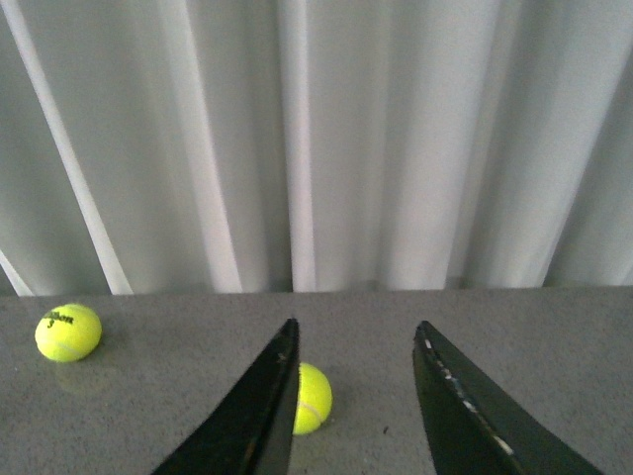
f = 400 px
### Which object lies further away from the lens, the surface at [204, 15] or the surface at [311, 128]?
A: the surface at [311, 128]
B: the surface at [204, 15]
A

### Which one is closer to the lens, the surface at [135, 424] or the surface at [533, 106], in this image?
A: the surface at [135, 424]
B: the surface at [533, 106]
A

### Measure how far the surface at [533, 106] and the surface at [12, 181] are from each other.
A: 673 millimeters
B: 1003 millimeters
C: 303 millimeters
D: 452 millimeters
A

